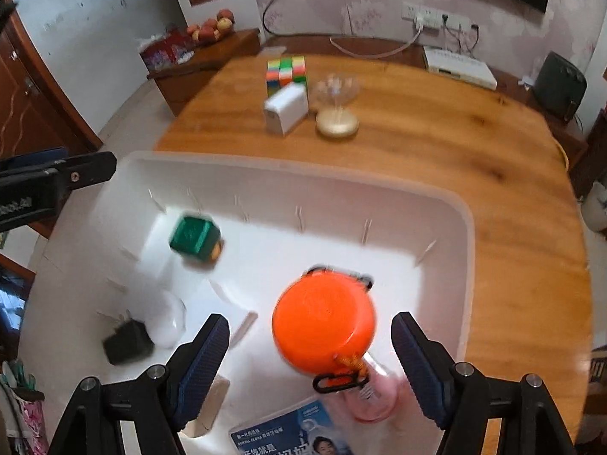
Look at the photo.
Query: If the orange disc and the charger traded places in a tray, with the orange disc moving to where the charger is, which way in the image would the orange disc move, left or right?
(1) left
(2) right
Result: 1
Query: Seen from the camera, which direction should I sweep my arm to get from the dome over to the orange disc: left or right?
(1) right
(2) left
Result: 1
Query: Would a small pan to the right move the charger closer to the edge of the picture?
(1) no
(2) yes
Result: 2
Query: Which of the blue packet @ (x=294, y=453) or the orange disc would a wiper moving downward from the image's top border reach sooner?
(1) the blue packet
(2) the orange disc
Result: 2
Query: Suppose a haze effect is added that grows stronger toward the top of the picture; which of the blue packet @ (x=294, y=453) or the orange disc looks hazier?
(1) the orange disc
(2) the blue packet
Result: 1
